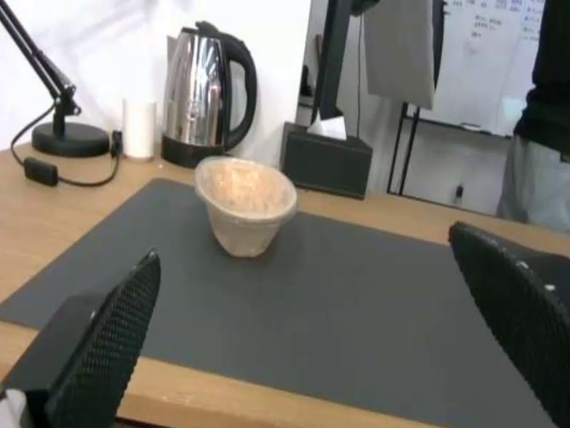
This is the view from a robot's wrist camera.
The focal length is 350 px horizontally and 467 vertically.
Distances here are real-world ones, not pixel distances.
How far off is the spot at pixel x=487, y=133 from the spot at pixel x=95, y=175?
Answer: 113.5 inches.
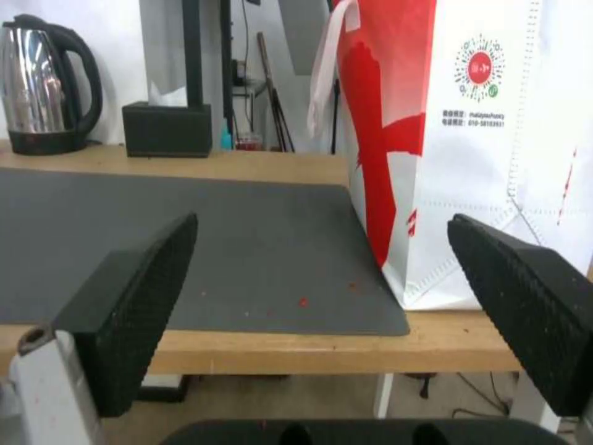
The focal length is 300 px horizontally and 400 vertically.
How far off is the spot at pixel x=49, y=125 from the spot at pixel x=270, y=103?
Answer: 89.3 inches.
